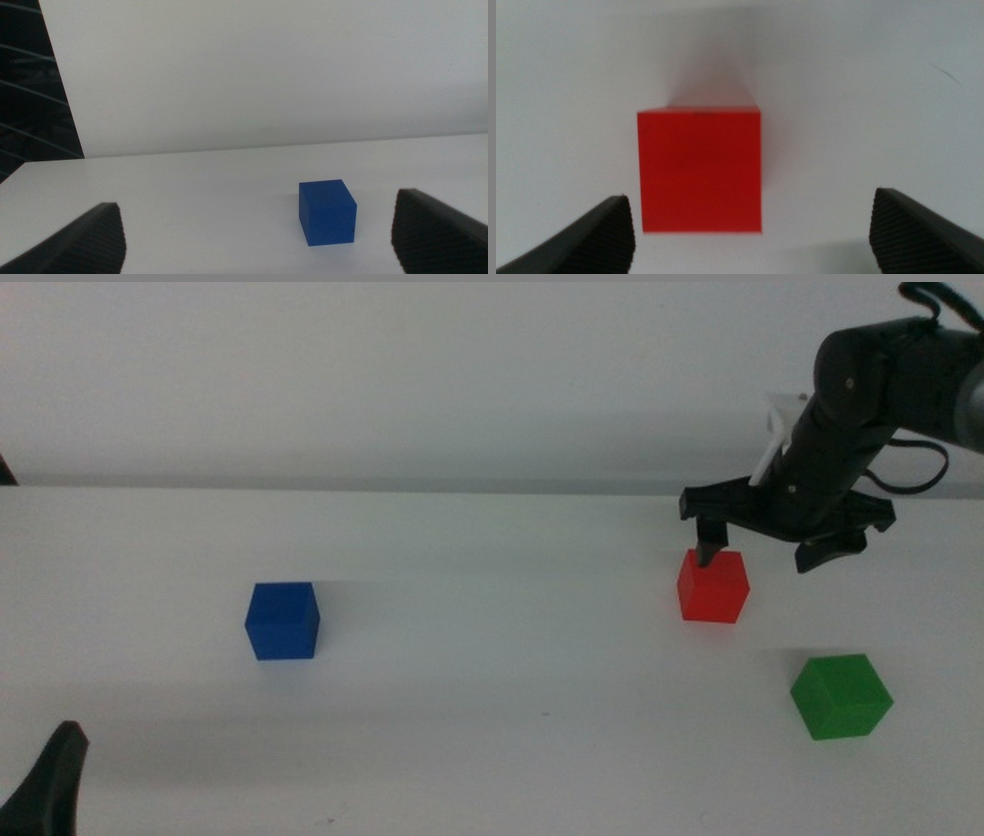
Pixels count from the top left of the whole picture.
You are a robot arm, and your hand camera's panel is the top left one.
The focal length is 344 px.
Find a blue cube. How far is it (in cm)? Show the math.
Pixel: (327, 212)
Edges: (325, 180), (330, 243)
Apparent span = √((330 − 325)² + (243 − 180)²) = 63 px
Real span ≈ 6.9 cm
Depth = focal length × real span ÷ apparent span = 344 × 6.9 ÷ 63 = 37.7 cm
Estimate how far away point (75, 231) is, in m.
0.094
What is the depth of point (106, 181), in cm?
52.4
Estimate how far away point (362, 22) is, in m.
0.559
